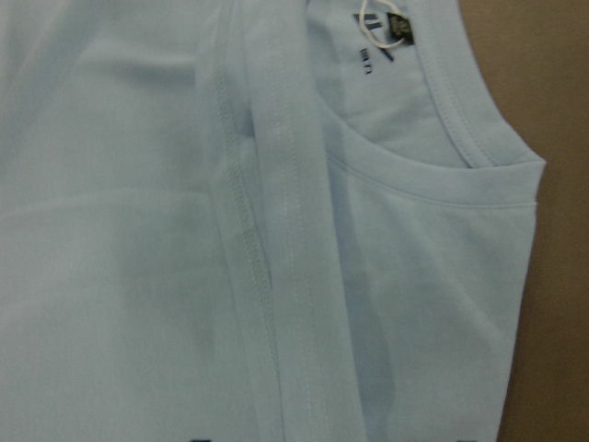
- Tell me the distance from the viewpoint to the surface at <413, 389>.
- 18.3 centimetres
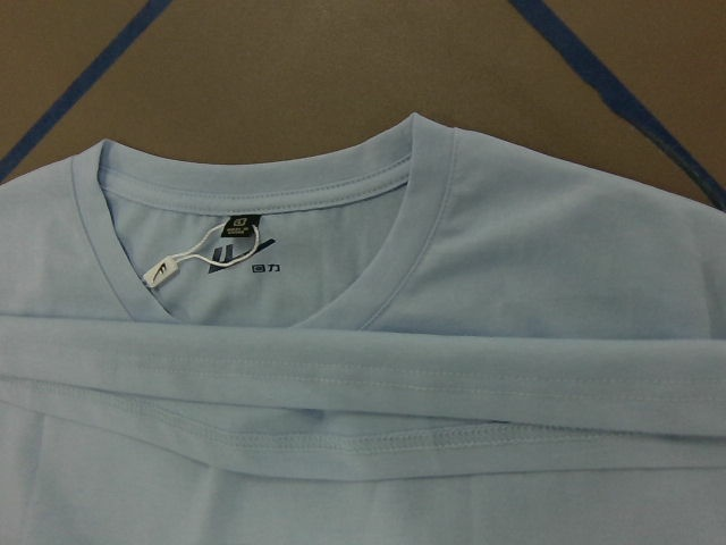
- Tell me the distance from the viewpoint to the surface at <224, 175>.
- 25.5 centimetres
